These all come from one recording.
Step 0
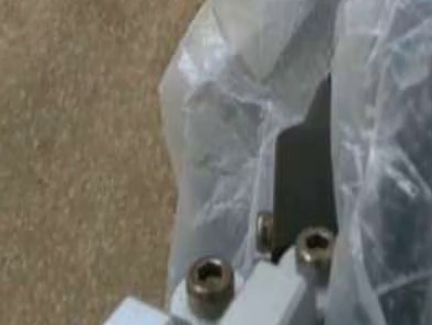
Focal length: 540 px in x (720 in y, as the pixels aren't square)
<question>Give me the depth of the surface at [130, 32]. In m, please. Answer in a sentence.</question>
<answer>Judging by eye, the surface at [130, 32] is 0.406 m from the camera.</answer>
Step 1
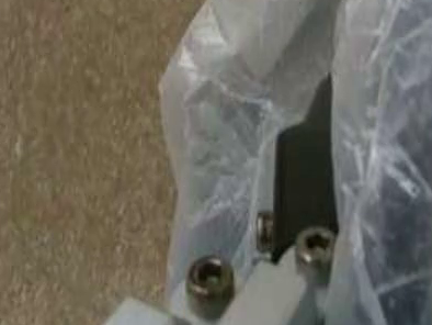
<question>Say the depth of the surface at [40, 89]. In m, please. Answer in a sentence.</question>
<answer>The image puts the surface at [40, 89] at a depth of 0.386 m.</answer>
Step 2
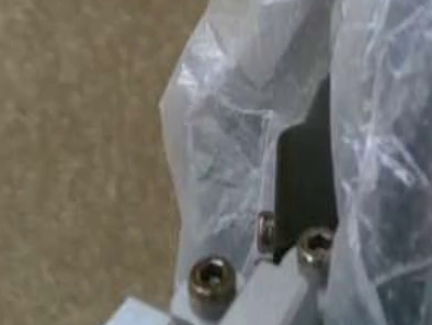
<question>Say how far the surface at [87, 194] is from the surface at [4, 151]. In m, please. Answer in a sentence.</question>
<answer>In the real scene, the surface at [87, 194] and the surface at [4, 151] are separated by 0.052 m, point to point.</answer>
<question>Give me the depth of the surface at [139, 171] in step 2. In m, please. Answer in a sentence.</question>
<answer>Along the camera's viewing axis, the surface at [139, 171] in step 2 is 0.365 m out.</answer>
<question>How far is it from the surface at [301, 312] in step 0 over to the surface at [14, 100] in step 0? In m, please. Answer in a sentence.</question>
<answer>The Euclidean distance from the surface at [301, 312] in step 0 to the surface at [14, 100] in step 0 measures 0.326 m.</answer>
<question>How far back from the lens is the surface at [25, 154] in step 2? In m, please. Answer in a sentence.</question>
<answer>The surface at [25, 154] in step 2 has a depth from the camera of 0.349 m.</answer>
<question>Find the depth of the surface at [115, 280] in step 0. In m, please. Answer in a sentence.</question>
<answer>The depth of the surface at [115, 280] in step 0 is 0.361 m.</answer>
